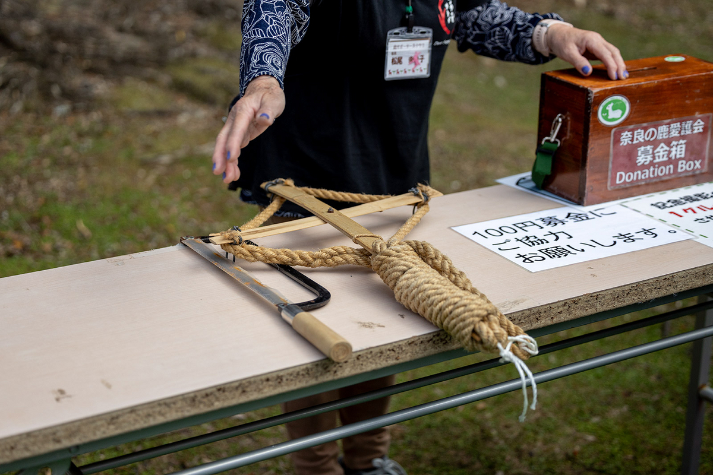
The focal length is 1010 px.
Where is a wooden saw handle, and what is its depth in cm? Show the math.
Location: (321, 336)
Opposite edges: (295, 315), (349, 357)
Apparent size = sqrt((349 - 295)^2 + (357 - 315)^2) = 68 px
True size ≈ 8.6 cm
Depth = focal length * true size / apparent size = 1010 * 8.6 / 68 = 127.7 cm
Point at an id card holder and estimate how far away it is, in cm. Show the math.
Location: (407, 53)
Opposite edges: (393, 79), (420, 26)
Apparent size = sqrt((420 - 393)^2 + (79 - 26)^2) = 59 px
True size ≈ 10.5 cm
Depth = focal length * true size / apparent size = 1010 * 10.5 / 59 = 179.7 cm
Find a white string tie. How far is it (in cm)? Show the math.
Location: (521, 366)
Opposite edges: (516, 336), (524, 421)
Apparent size = sqrt((524 - 516)^2 + (421 - 336)^2) = 85 px
True size ≈ 11.1 cm
Depth = focal length * true size / apparent size = 1010 * 11.1 / 85 = 131.9 cm
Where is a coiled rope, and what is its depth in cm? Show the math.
Location: (401, 275)
Opposite edges: (258, 214), (532, 342)
Apparent size = sqrt((532 - 258)^2 + (342 - 214)^2) = 302 px
True size ≈ 41.8 cm
Depth = focal length * true size / apparent size = 1010 * 41.8 / 302 = 139.8 cm
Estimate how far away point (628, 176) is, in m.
1.775
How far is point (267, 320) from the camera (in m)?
1.367
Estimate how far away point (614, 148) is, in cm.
173.9
